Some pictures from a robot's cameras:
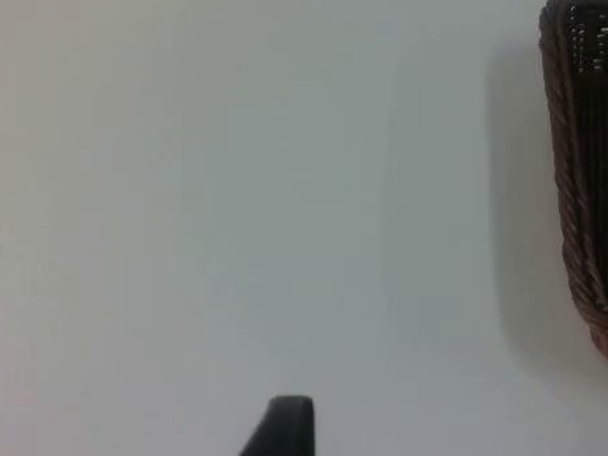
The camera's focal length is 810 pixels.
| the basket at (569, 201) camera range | 17.2 in |
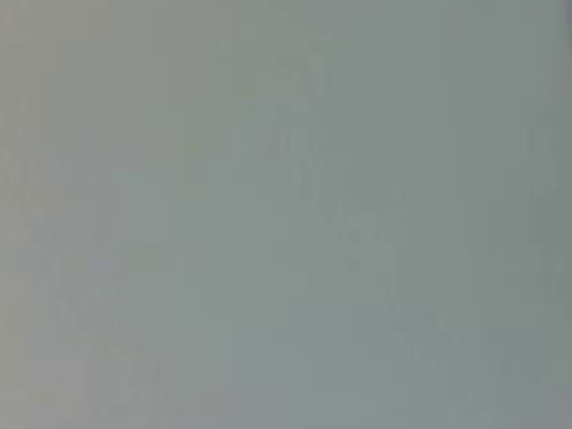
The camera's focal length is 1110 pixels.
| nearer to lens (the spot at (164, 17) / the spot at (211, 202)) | The spot at (211, 202) |
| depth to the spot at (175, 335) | 19.7 in |
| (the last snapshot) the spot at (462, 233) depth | 20.7 in |
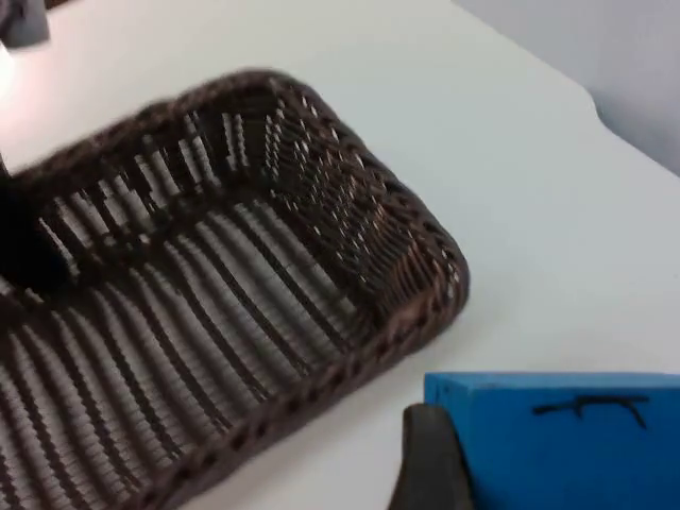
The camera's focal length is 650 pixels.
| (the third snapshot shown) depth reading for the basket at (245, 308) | 20.4 in |
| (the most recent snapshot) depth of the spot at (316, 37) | 28.0 in |
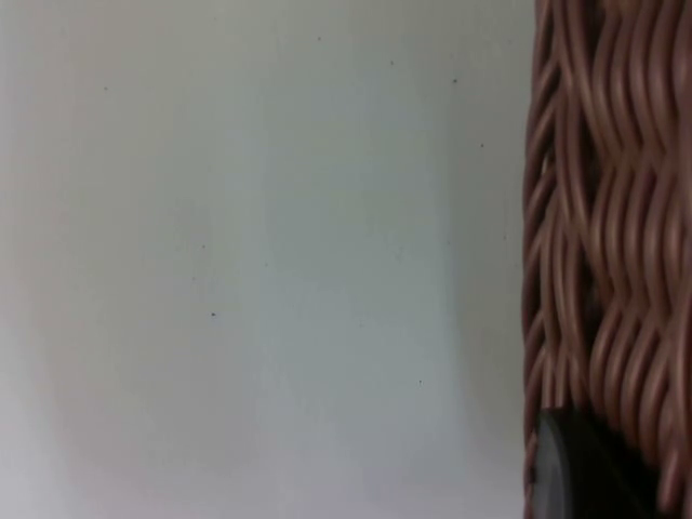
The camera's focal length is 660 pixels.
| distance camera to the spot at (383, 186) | 10.9 in |
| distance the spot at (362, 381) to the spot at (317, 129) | 4.2 in |
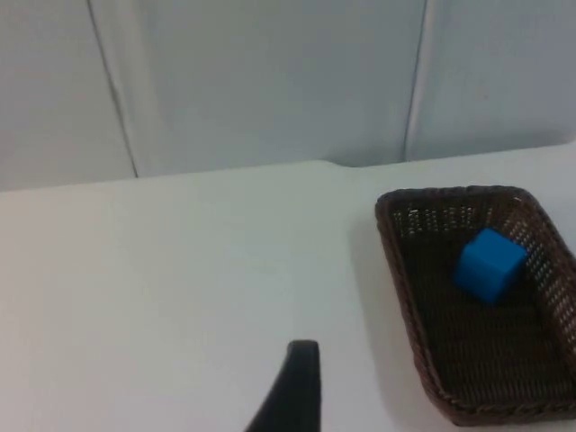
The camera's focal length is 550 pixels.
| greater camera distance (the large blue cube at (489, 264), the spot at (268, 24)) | The spot at (268, 24) |
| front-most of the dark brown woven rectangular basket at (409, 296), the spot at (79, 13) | The dark brown woven rectangular basket at (409, 296) |
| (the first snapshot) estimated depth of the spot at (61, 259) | 19.7 in |
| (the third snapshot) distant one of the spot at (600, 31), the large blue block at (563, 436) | The spot at (600, 31) |
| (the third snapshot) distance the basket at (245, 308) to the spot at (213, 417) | 3.6 in |
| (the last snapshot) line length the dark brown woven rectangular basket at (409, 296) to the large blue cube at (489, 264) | 3.9 in |
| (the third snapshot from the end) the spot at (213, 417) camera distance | 18.5 in |
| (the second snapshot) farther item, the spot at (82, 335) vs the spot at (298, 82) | The spot at (298, 82) |
